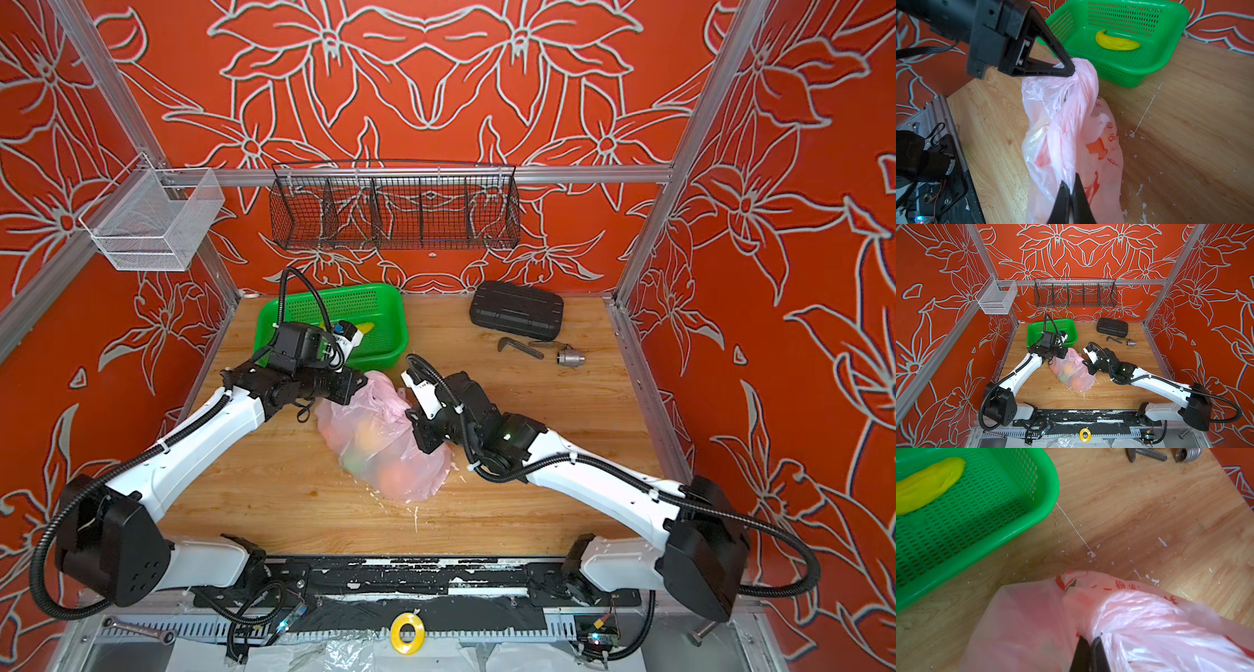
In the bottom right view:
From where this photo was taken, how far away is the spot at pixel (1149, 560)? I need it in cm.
31.6
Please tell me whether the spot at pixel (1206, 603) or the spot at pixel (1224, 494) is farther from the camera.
spot at pixel (1224, 494)
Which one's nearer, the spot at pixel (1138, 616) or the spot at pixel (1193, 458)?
spot at pixel (1138, 616)
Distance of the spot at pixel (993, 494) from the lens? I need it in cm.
28.1
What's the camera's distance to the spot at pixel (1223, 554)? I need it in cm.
36.0
